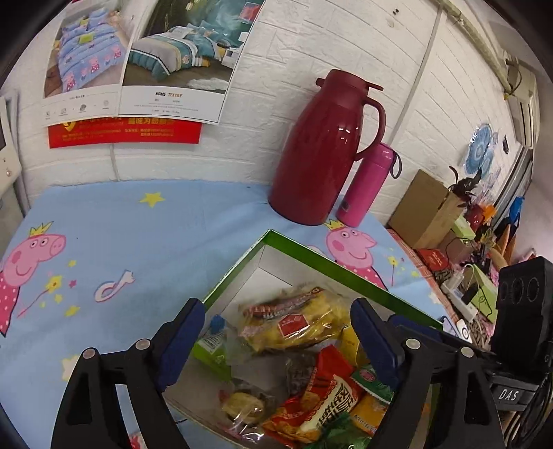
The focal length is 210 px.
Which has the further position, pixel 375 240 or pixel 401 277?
pixel 375 240

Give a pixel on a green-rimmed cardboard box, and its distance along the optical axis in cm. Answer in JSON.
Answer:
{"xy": [312, 254], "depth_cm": 24.6}

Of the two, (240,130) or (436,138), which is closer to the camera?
(240,130)

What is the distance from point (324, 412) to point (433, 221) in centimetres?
69.4

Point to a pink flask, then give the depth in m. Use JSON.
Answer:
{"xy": [366, 185], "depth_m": 0.399}

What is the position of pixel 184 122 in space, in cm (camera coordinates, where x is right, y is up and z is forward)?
(-16.7, 21.6, 31.2)

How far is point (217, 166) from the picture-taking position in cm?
41.3

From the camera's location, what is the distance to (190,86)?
0.865 feet

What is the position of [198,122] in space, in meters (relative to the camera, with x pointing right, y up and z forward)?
(-0.143, 0.217, 0.320)

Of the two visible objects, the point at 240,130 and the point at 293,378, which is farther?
the point at 240,130

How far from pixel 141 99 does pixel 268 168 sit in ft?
1.006

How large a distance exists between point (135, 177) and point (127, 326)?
0.322m

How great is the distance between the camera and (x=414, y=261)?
1.937 feet

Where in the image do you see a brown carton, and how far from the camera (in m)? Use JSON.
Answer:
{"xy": [425, 207], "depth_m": 0.587}

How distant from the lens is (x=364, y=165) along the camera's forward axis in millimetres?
386

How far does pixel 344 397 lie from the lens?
132 mm

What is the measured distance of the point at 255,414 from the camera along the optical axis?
0.127 m

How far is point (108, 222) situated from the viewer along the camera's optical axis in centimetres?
26.3

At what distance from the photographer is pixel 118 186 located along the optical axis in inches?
13.08

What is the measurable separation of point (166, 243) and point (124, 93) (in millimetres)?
278

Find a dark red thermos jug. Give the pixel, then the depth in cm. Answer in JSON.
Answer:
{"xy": [327, 155], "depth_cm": 33.5}
